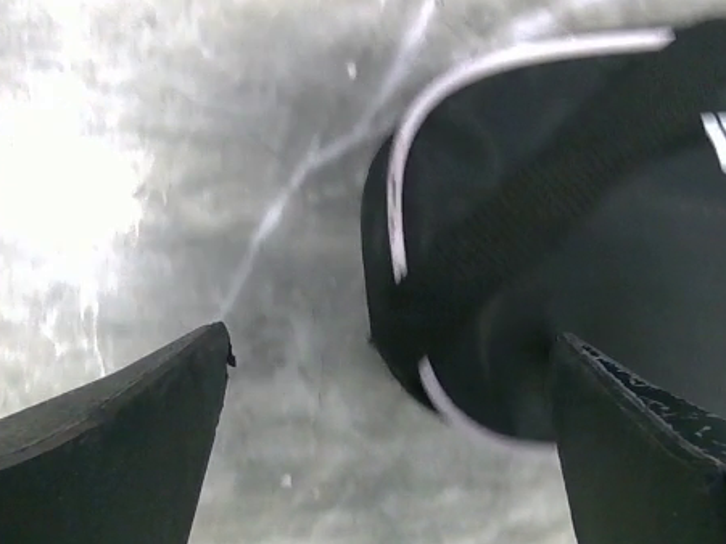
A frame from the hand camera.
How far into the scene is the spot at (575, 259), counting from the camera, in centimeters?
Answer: about 15.0 cm
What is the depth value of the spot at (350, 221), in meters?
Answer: about 0.175 m
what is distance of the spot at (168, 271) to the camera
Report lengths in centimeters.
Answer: about 17.3 cm
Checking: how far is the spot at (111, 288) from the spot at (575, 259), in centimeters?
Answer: about 12.1 cm
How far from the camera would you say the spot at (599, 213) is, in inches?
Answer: about 5.8 in
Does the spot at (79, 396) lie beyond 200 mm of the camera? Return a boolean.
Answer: false
